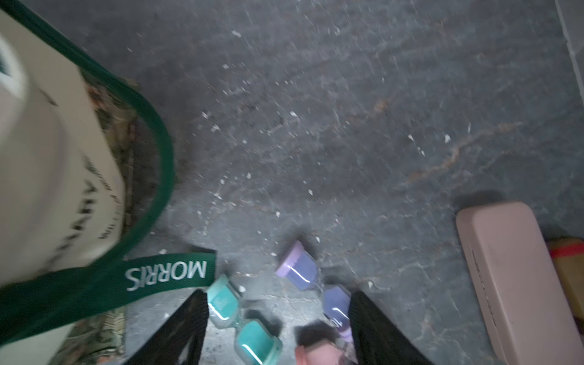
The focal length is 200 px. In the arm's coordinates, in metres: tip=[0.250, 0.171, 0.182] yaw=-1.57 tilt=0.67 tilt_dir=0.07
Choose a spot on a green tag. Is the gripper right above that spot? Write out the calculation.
Green tag: at (167, 273)
Spot straight below the gripper: (290, 259)
Error right in the image ≈ -0.138 m
Error up in the image ≈ -0.016 m
Image right, in the arm's axes = (cos(yaw), sin(yaw)) = (cos(-1.57), sin(-1.57)) = (0.001, -1.000)
Image up, in the arm's axes = (-sin(yaw), cos(yaw)) = (1.000, 0.001)
Move = error right × image right + error up × image up = -0.138 × (0.001, -1.000) + (-0.016) × (1.000, 0.001) = (-0.016, 0.138) m
Goal = tip + move = (0.250, 0.171) + (-0.016, 0.138) = (0.234, 0.309) m
Distance to move = √((-0.016)² + 0.138²) = 0.139 m
Lined up (within 0.02 m)? 0.139 ≥ 0.02, so no
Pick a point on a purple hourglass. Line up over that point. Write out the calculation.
Purple hourglass: at (300, 273)
Spot straight below the gripper: (290, 259)
Error right in the image ≈ 0.011 m
Error up in the image ≈ -0.014 m
Image right, in the arm's axes = (cos(yaw), sin(yaw)) = (cos(-1.57), sin(-1.57)) = (0.001, -1.000)
Image up, in the arm's axes = (-sin(yaw), cos(yaw)) = (1.000, 0.001)
Move = error right × image right + error up × image up = 0.011 × (0.001, -1.000) + (-0.014) × (1.000, 0.001) = (-0.014, -0.011) m
Goal = tip + move = (0.250, 0.171) + (-0.014, -0.011) = (0.236, 0.160) m
Distance to move = √((-0.014)² + (-0.011)²) = 0.018 m
Lined up to begin with (within 0.02 m)? 0.018 < 0.02, so yes
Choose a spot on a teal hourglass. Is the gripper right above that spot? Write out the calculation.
Teal hourglass: at (242, 325)
Spot straight below the gripper: (290, 259)
Error right in the image ≈ -0.059 m
Error up in the image ≈ -0.077 m
Image right, in the arm's axes = (cos(yaw), sin(yaw)) = (cos(-1.57), sin(-1.57)) = (0.001, -1.000)
Image up, in the arm's axes = (-sin(yaw), cos(yaw)) = (1.000, 0.001)
Move = error right × image right + error up × image up = -0.059 × (0.001, -1.000) + (-0.077) × (1.000, 0.001) = (-0.077, 0.059) m
Goal = tip + move = (0.250, 0.171) + (-0.077, 0.059) = (0.173, 0.230) m
Distance to move = √((-0.077)² + 0.059²) = 0.097 m
Lined up (within 0.02 m)? 0.097 ≥ 0.02, so no
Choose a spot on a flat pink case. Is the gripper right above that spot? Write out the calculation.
Flat pink case: at (512, 277)
Spot straight below the gripper: (290, 259)
Error right in the image ≈ 0.237 m
Error up in the image ≈ -0.017 m
Image right, in the arm's axes = (cos(yaw), sin(yaw)) = (cos(-1.57), sin(-1.57)) = (0.001, -1.000)
Image up, in the arm's axes = (-sin(yaw), cos(yaw)) = (1.000, 0.001)
Move = error right × image right + error up × image up = 0.237 × (0.001, -1.000) + (-0.017) × (1.000, 0.001) = (-0.017, -0.237) m
Goal = tip + move = (0.250, 0.171) + (-0.017, -0.237) = (0.233, -0.066) m
Distance to move = √((-0.017)² + (-0.237)²) = 0.238 m
Lined up (within 0.02 m)? 0.238 ≥ 0.02, so no
